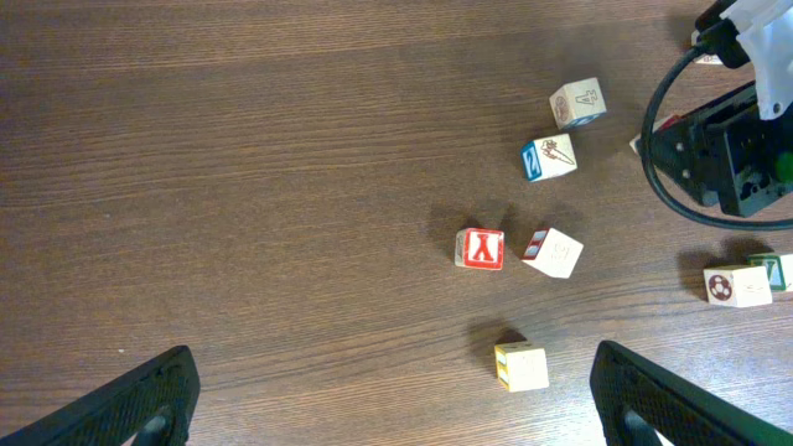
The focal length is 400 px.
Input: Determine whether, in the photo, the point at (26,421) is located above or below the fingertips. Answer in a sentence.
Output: The point at (26,421) appears below the fingertips in the photo.
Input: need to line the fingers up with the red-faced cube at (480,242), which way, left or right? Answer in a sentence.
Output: To grasp the red-faced cube at (480,242), the jaws have to slide right.
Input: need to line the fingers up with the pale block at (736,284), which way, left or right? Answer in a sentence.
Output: To grasp the pale block at (736,284), the jaws have to slide right.
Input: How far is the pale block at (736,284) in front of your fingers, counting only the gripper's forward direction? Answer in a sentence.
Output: To be level with the pale block at (736,284), the gripper must still advance 8 inches.
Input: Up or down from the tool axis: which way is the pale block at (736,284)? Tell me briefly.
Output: Shift down.
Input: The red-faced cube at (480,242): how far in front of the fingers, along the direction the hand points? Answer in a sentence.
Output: For the fingertips to be even with the red-faced cube at (480,242), the arm must advance 8 inches.
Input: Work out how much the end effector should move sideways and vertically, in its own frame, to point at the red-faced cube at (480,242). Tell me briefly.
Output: Shift 3 inches right and 3 inches down.
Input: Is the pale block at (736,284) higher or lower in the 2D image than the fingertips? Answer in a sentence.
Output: The pale block at (736,284) is higher in the 2D image.
